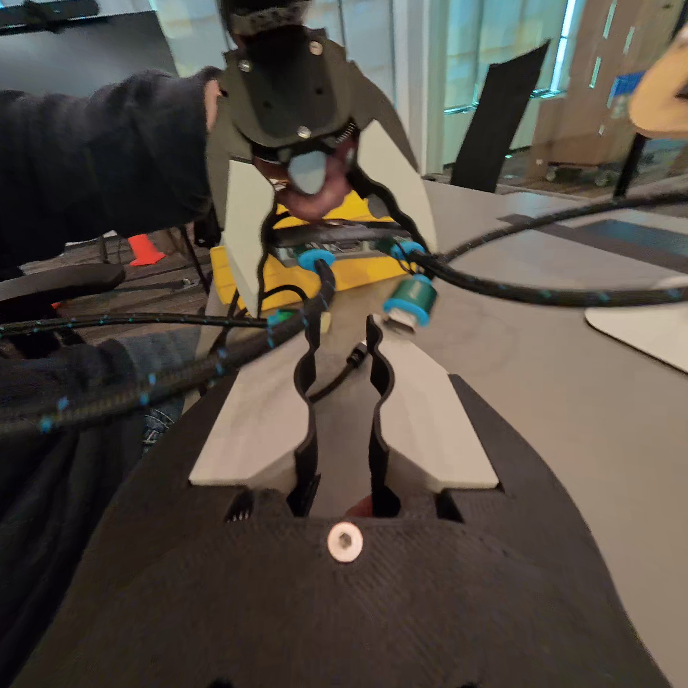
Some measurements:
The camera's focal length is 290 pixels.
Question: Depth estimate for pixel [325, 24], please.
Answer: Somewhere near 384.9 centimeters.

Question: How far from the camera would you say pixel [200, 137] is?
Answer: It's about 24.6 centimeters away.

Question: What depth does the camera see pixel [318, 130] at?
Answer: 17.0 centimeters, roughly.

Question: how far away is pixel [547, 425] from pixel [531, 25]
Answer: approx 701.0 centimeters

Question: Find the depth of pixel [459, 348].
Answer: 29.2 centimeters.

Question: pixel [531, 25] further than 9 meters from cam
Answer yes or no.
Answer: No.

